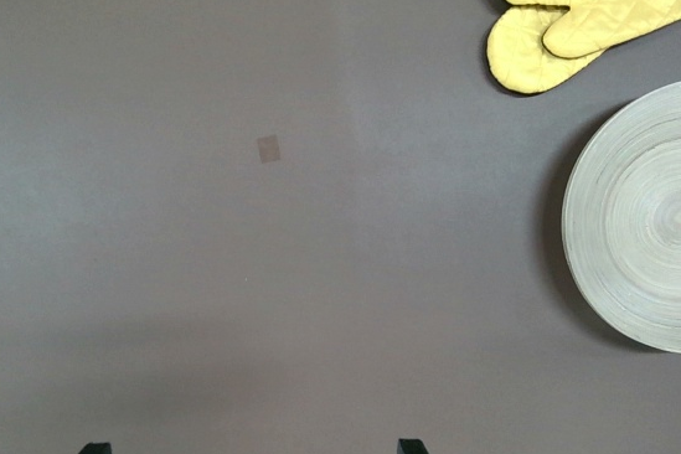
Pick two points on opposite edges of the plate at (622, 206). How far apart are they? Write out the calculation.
Physical span: about 24.3 cm
Edge pixels: (621, 109), (621, 331)
Span in pixels = 331 - 109 = 222 px
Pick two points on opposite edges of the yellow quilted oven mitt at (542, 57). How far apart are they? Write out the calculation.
Physical span: about 10.2 cm
Edge pixels: (504, 13), (563, 81)
Span in pixels = sqrt((563 - 504)^2 + (81 - 13)^2) = 90 px
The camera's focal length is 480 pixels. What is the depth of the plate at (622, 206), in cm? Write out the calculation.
Distance = focal length * physical span / span in pixels = 480 * 24.3 / 222 = 52.5 cm
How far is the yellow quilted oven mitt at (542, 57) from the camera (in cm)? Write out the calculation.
Distance = focal length * physical span / span in pixels = 480 * 10.2 / 90 = 54.4 cm
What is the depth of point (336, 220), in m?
0.57
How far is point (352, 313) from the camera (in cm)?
58.3
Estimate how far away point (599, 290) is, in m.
0.53
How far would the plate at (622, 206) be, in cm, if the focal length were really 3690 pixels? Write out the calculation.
Distance = focal length * physical span / span in pixels = 3690 * 24.3 / 222 = 403.9 cm
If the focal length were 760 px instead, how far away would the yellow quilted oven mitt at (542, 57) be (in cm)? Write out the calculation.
Distance = focal length * physical span / span in pixels = 760 * 10.2 / 90 = 86.1 cm
